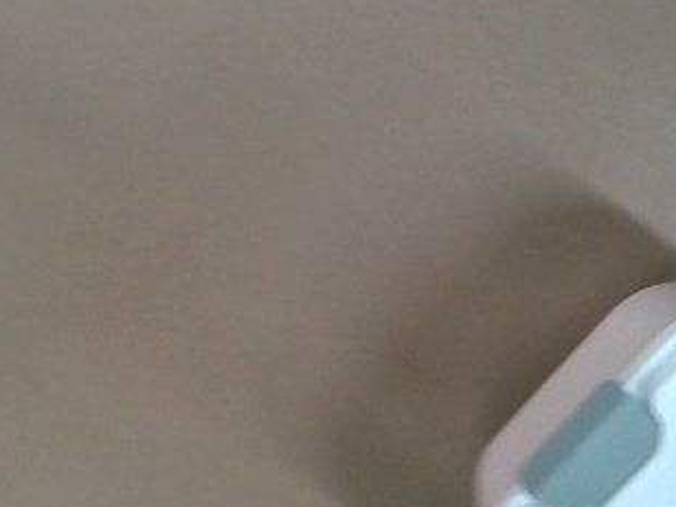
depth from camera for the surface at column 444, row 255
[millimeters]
Its depth is about 528 mm.
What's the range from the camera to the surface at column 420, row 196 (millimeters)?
About 522 mm.
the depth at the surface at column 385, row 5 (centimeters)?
The camera is 50 cm from the surface at column 385, row 5.
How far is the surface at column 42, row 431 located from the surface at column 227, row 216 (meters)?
0.20 m
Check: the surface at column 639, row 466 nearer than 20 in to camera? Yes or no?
Yes
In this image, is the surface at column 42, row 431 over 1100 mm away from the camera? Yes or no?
No
